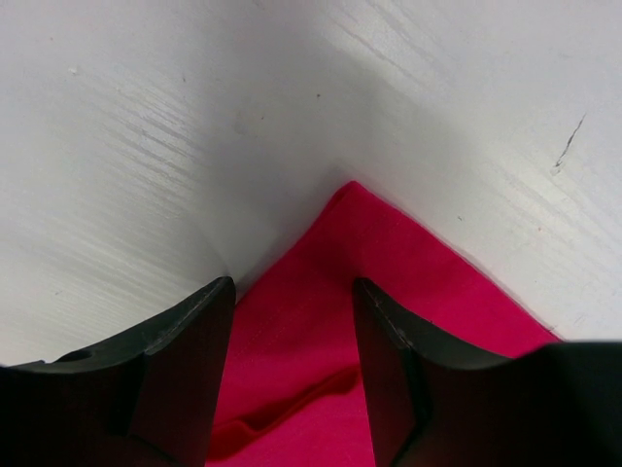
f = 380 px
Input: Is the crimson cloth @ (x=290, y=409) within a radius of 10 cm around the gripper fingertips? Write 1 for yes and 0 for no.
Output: 1
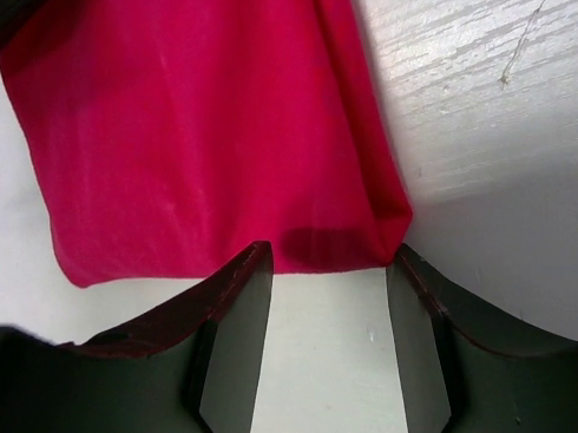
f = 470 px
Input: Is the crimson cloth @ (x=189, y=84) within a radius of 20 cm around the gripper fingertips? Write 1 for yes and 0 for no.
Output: 1
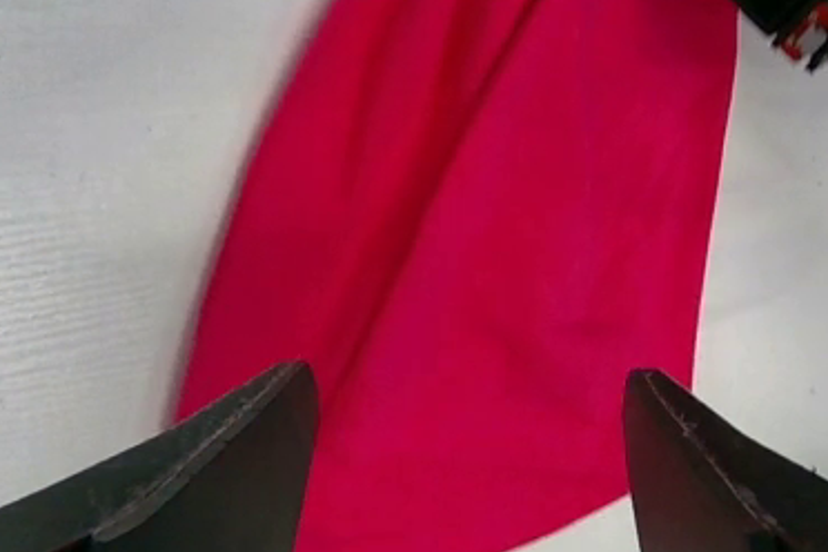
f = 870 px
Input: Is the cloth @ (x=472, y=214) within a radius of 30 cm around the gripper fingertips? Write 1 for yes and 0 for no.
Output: 1
